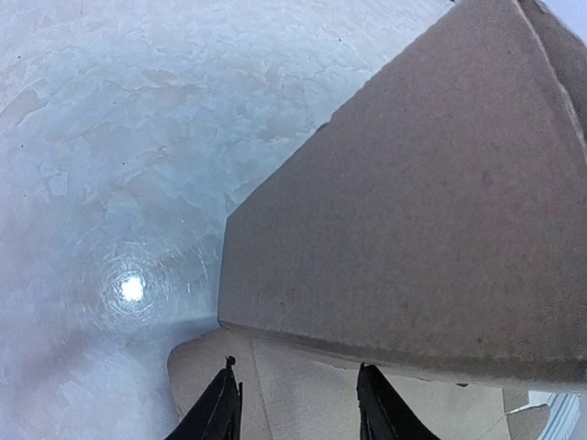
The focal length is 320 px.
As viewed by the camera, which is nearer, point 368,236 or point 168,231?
point 368,236

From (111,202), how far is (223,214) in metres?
0.07

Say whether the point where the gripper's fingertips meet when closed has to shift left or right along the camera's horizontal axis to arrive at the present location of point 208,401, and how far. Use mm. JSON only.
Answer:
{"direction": "left", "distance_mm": 23}

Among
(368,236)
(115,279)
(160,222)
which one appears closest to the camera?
(368,236)

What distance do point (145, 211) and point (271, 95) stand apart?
0.14 meters

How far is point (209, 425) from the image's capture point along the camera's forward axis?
6.3cm

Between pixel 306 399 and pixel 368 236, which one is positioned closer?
pixel 368 236

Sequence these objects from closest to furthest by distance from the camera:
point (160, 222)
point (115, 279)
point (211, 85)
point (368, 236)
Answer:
point (368, 236)
point (115, 279)
point (160, 222)
point (211, 85)

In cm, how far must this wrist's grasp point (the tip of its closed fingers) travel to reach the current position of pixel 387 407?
3.4

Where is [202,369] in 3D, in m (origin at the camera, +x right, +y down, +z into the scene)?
(-0.055, 0.089, 0.175)

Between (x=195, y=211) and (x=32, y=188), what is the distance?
0.380ft

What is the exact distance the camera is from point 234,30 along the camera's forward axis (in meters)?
0.27

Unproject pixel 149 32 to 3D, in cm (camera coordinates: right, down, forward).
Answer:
(-12.7, -16.5, 23.1)

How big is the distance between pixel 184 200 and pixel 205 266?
46mm

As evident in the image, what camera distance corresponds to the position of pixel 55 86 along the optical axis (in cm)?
18.6

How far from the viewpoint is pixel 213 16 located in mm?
263

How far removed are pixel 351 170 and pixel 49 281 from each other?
18.4 centimetres

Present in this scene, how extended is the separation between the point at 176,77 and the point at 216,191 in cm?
10.3

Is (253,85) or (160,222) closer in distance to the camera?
(160,222)

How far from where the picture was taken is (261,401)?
0.600 feet

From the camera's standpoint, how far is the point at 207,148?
0.22 m

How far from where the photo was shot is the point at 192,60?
0.784ft

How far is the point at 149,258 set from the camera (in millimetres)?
184

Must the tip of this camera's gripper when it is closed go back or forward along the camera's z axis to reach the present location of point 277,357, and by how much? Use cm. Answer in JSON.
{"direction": "forward", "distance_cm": 10.1}

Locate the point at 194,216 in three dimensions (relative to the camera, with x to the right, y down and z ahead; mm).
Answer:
(-64, -2, 203)

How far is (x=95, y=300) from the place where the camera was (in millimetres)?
163

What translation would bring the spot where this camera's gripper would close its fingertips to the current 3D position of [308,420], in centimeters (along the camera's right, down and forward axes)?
(0.8, 8.3, 9.5)
